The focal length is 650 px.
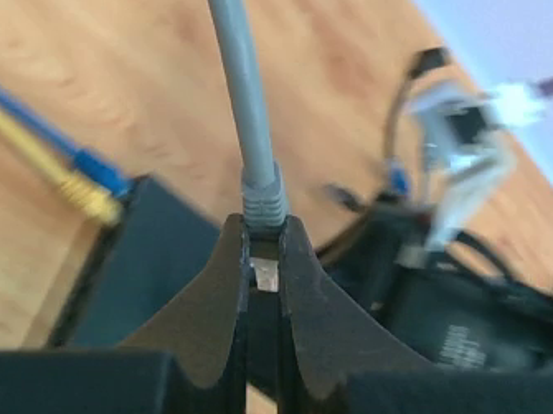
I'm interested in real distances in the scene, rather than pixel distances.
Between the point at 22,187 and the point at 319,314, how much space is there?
0.25 m

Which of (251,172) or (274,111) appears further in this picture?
(274,111)

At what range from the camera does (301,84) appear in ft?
1.56

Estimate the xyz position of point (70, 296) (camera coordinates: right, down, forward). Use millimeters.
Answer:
(-100, 43, 317)

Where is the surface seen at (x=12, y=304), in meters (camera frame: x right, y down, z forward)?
(-0.120, 0.044, 0.296)

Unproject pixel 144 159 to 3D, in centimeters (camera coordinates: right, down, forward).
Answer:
(-7.4, -2.7, 36.2)

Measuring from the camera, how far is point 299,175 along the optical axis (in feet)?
1.51

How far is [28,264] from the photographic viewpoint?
0.999ft

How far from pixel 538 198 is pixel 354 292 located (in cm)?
58.9

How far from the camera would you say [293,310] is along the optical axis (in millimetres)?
93

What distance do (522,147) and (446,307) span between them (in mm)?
566

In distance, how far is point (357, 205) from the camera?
50.2cm

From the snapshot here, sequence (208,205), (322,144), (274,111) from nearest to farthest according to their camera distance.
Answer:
(208,205) → (274,111) → (322,144)

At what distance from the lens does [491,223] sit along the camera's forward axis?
2.217 feet

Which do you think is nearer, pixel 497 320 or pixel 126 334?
pixel 497 320

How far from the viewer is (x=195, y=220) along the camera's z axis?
1.148 ft

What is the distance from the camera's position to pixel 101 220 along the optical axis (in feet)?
1.08

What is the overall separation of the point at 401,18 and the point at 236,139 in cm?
27.3

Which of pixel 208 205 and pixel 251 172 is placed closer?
pixel 251 172

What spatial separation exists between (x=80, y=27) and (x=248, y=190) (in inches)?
9.97

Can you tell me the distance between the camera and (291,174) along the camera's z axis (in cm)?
45.3

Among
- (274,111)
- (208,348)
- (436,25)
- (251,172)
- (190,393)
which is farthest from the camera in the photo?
(436,25)

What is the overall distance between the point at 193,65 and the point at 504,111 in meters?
0.21
